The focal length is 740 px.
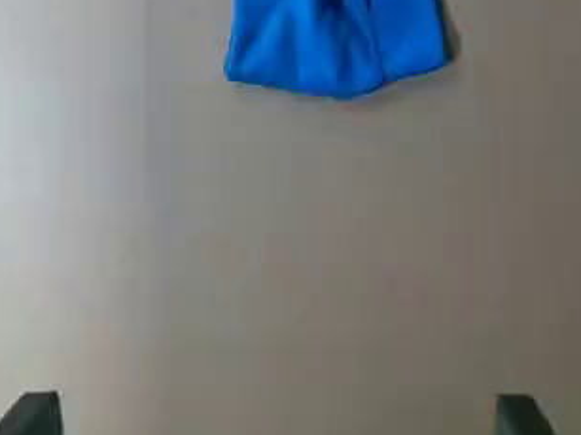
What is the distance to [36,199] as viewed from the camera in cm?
59.4

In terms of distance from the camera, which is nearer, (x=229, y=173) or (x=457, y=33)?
(x=457, y=33)

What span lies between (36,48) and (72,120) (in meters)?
0.06

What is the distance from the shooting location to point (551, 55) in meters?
0.54

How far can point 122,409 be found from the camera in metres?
0.66

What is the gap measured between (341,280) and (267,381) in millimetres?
112

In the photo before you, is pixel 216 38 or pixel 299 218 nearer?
pixel 216 38

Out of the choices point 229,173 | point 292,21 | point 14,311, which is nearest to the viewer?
point 292,21

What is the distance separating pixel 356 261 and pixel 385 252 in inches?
0.96

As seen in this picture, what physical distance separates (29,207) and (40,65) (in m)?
0.12

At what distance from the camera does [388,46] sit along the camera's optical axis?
0.53 m

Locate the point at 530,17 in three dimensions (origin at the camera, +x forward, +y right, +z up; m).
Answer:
(0.527, 0.179, 0.149)

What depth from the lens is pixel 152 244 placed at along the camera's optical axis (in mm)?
603

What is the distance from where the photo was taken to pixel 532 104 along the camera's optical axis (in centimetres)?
54.9

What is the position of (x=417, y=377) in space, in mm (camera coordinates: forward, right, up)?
(635, 109, -135)

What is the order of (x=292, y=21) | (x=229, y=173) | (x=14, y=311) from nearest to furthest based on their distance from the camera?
(x=292, y=21) → (x=229, y=173) → (x=14, y=311)

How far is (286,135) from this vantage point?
56.7cm

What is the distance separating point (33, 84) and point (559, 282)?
0.45 metres

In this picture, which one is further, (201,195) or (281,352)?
(281,352)

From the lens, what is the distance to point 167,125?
56.8 cm

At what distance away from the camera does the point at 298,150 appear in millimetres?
571

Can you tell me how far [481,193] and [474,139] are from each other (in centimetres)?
4.6

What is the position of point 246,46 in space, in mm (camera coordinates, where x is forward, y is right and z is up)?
(529, -32, 126)
